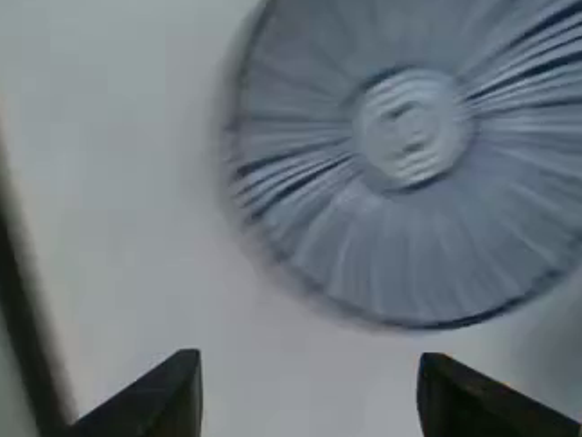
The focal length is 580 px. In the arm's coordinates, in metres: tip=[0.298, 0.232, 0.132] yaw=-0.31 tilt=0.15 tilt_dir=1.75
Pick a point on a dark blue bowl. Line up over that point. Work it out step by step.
Dark blue bowl: at (432, 130)
Going straight down, the gripper lands at: (302, 250)
Offset right in the picture ≈ 0.052 m
Offset up in the picture ≈ 0.048 m
Picture right, in the arm's axes = (cos(yaw), sin(yaw)) = (cos(-0.31), sin(-0.31)) = (0.952, -0.305)
Picture up, in the arm's axes = (-sin(yaw), cos(yaw)) = (0.305, 0.952)
Move = offset right × picture right + offset up × picture up = 0.052 × (0.952, -0.305) + 0.048 × (0.305, 0.952) = (0.064, 0.030) m
New position = tip + move = (0.298, 0.232) + (0.064, 0.030) = (0.362, 0.262) m
Distance to move = √(0.064² + 0.030²) = 0.071 m
Lined up already (within 0.02 m)? 0.071 ≥ 0.02, so no
